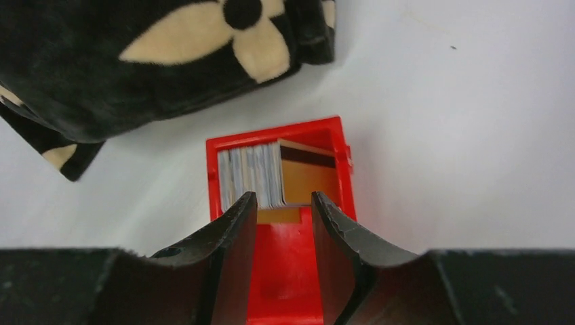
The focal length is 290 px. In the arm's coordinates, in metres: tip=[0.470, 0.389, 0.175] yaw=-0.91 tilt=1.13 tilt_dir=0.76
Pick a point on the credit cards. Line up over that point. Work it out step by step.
Credit cards: at (253, 177)
Going straight down, the gripper lands at: (317, 214)
Error right in the image ≈ -0.044 m
Error up in the image ≈ 0.027 m
Image right, in the arm's axes = (cos(yaw), sin(yaw)) = (cos(-0.91), sin(-0.91)) = (0.614, -0.790)
Image up, in the arm's axes = (-sin(yaw), cos(yaw)) = (0.790, 0.614)
Move = error right × image right + error up × image up = -0.044 × (0.614, -0.790) + 0.027 × (0.790, 0.614) = (-0.006, 0.051) m
Target = tip + move = (0.470, 0.389) + (-0.006, 0.051) = (0.464, 0.440) m
Distance to move = √((-0.006)² + 0.051²) = 0.051 m
Lined up before moving (within 0.02 m)? 0.051 ≥ 0.02, so no
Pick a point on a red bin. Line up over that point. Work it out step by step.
Red bin: at (271, 132)
Going straight down, the gripper lands at: (317, 214)
Error right in the image ≈ -0.028 m
Error up in the image ≈ 0.065 m
Image right, in the arm's axes = (cos(yaw), sin(yaw)) = (cos(-0.91), sin(-0.91)) = (0.614, -0.790)
Image up, in the arm's axes = (-sin(yaw), cos(yaw)) = (0.790, 0.614)
Move = error right × image right + error up × image up = -0.028 × (0.614, -0.790) + 0.065 × (0.790, 0.614) = (0.034, 0.062) m
Target = tip + move = (0.470, 0.389) + (0.034, 0.062) = (0.504, 0.451) m
Distance to move = √(0.034² + 0.062²) = 0.071 m
Lined up before moving (within 0.02 m)? 0.071 ≥ 0.02, so no
